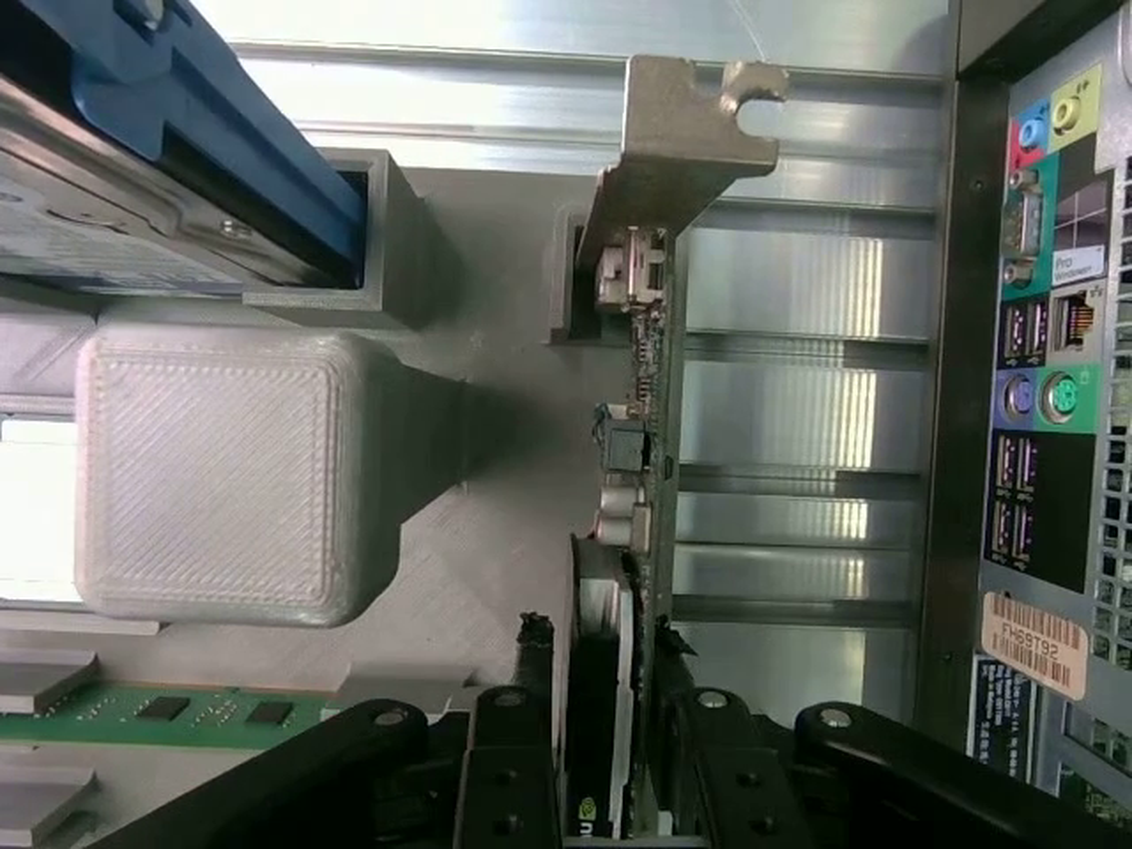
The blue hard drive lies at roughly 3.2 inches from the camera.
